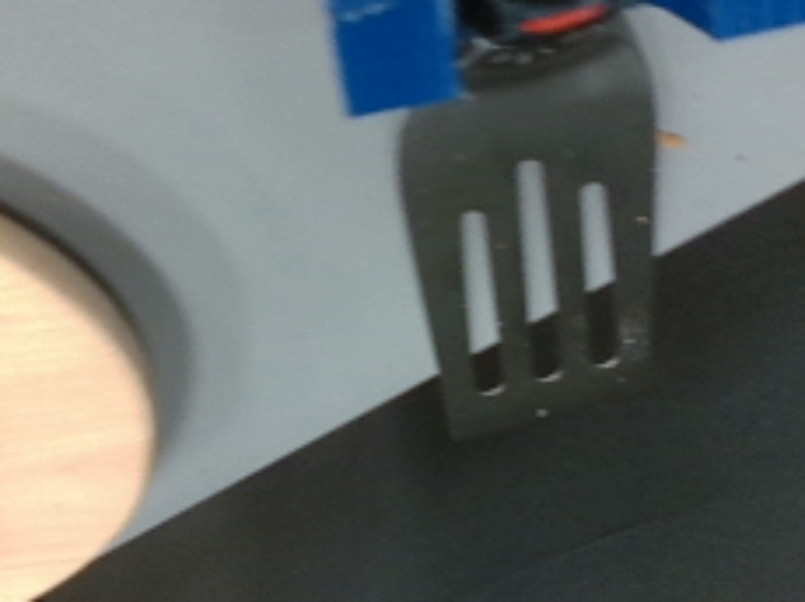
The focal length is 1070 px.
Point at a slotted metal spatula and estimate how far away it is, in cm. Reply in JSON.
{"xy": [568, 110], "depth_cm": 16.7}
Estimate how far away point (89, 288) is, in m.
0.166
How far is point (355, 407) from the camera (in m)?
0.209
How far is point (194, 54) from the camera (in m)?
0.155
